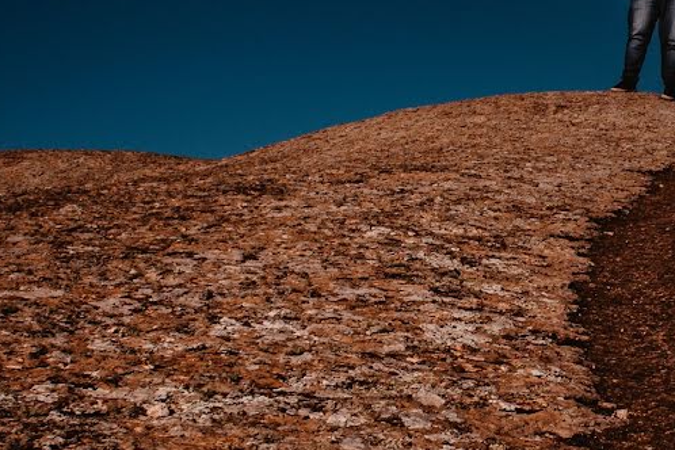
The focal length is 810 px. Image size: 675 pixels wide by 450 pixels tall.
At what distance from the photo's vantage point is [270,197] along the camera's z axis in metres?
13.1

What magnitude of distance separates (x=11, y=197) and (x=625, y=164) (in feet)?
37.1

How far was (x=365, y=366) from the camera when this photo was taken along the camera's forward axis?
23.0 ft

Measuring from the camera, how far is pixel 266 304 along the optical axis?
8.45 meters

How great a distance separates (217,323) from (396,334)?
1.74m

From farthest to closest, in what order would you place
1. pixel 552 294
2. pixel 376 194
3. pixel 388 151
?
1. pixel 388 151
2. pixel 376 194
3. pixel 552 294

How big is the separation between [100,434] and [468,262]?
5.46 metres

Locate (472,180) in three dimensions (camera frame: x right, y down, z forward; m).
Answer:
(2.38, -0.77, 14.21)

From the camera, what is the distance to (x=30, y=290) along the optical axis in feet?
28.4

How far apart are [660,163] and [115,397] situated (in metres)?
12.9

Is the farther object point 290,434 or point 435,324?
point 435,324

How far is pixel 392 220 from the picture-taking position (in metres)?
11.7

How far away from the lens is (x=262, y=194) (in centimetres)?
1335

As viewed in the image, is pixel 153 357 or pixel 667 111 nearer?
pixel 153 357

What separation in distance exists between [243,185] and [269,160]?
5449 millimetres

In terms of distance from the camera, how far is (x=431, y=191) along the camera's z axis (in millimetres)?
13368

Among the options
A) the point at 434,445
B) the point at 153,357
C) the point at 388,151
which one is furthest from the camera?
the point at 388,151

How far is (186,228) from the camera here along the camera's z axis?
11286 mm

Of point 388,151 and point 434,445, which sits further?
point 388,151

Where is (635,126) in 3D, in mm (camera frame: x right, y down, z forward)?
(7236, -2387, 19461)

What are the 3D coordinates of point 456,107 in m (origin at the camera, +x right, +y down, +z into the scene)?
(3.46, -3.41, 23.55)

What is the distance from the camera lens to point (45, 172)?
2803 cm

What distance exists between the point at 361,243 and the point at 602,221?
3978 millimetres
